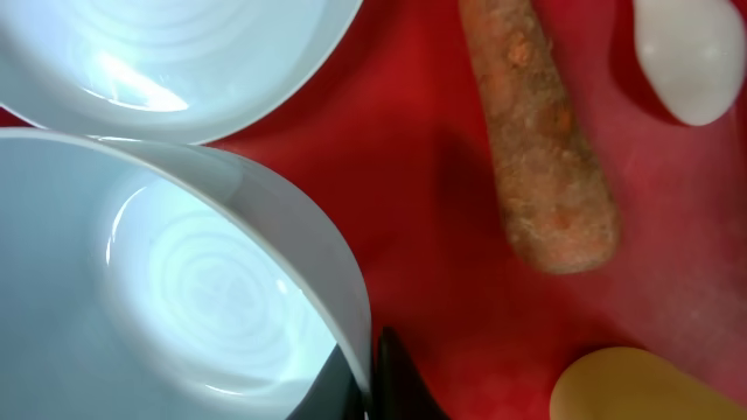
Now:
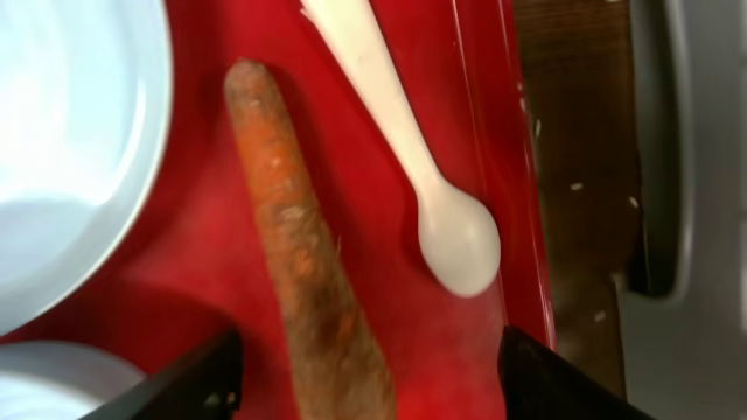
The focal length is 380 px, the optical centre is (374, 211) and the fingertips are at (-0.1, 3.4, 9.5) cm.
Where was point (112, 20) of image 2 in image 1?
out of view
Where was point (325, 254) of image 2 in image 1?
[540, 40]
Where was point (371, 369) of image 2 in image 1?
[595, 167]
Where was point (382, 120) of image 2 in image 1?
out of view
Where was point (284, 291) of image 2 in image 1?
[496, 82]
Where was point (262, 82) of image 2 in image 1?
out of view
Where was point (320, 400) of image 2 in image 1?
[538, 190]
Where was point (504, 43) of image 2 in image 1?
out of view
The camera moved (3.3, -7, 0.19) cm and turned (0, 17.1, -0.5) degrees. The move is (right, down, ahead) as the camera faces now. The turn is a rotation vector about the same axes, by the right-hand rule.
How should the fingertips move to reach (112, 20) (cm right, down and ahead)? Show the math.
Same point in image 1: out of view, so can't triangulate
Depth ≈ 11.7 cm
Right of the camera ≈ -8.2 cm
Down from the camera ≈ -6.0 cm
From the fingertips = (right, down, depth) − fingertips = (-8.2, -6.0, 11.7) − (-0.1, 3.4, 9.5) = (-8.1, -9.4, 2.2) cm
Is that point where the fingertips would close? no
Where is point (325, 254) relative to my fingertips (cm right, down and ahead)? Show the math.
Same point in image 1: (540, 40)
Lens distortion: small
With the camera's turn undone = (540, 40) rotated by (0, -17.1, 0.5) degrees = (419, 54)
Parallax in y = 54 − 254 = -200 px
Pixels from centre = 54 − 211 = -157 px
Depth = (focal length × move down − pixels from centre × move ahead) / parallax = (380 × (-7) − (-157) × 0.19) / (-200) = (-2660 − (-29.83)) / (-200) = -2630.17 / (-200) = 13.2 cm
Right of the camera = (x − centre x) × depth / focal length = (325 − 374) × 13.2 / 380 = -1.7 cm
Down from the camera = (y − centre y) × depth / focal length = (254 − 211) × 13.2 / 380 = 1.5 cm
From the fingertips = (right, down, depth) − fingertips = (-1.7, 1.5, 13.2) − (-0.1, 3.4, 9.5) = (-1.6, -1.9, 3.7) cm
Is that point where the fingertips would close? no
